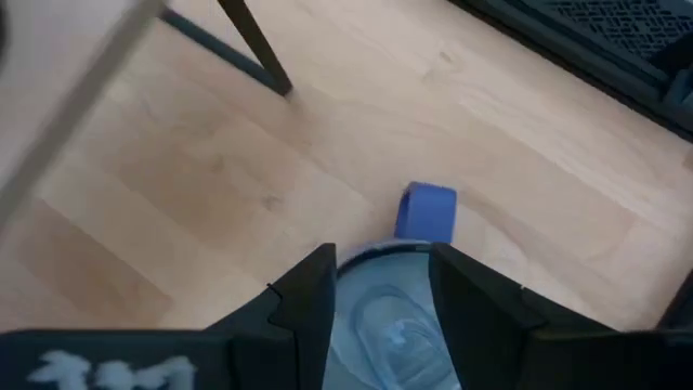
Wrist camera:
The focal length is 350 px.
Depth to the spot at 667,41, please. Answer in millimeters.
Approximately 246mm.
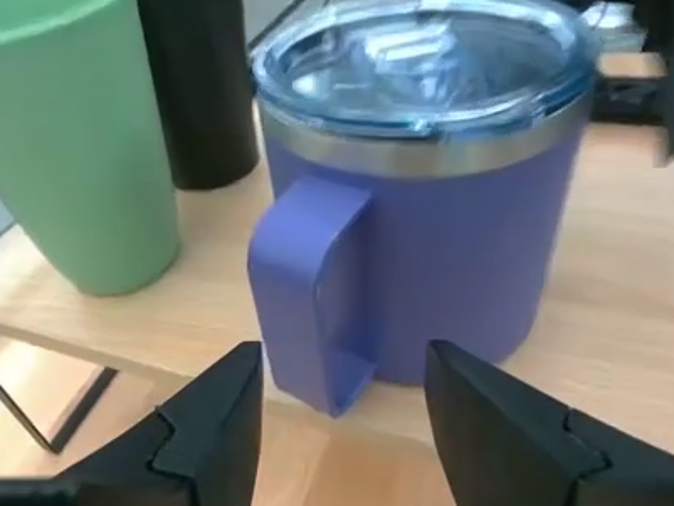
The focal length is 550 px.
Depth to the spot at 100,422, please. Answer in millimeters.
Approximately 362mm.
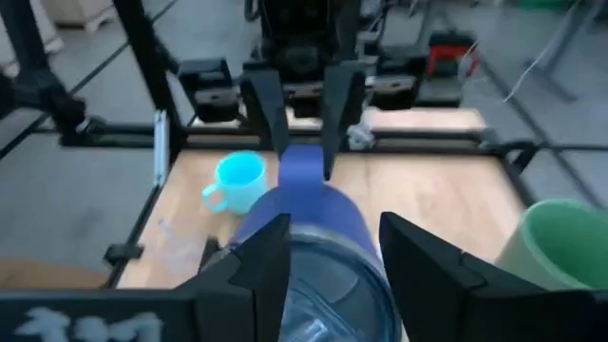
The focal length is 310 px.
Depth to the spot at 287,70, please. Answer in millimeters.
Approximately 228mm.
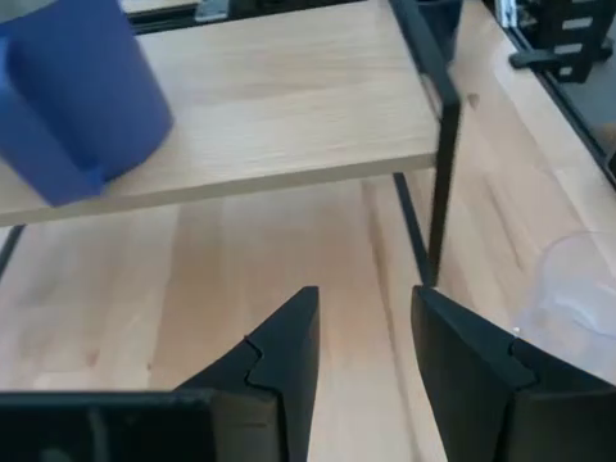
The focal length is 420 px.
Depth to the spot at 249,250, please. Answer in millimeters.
Approximately 388mm.
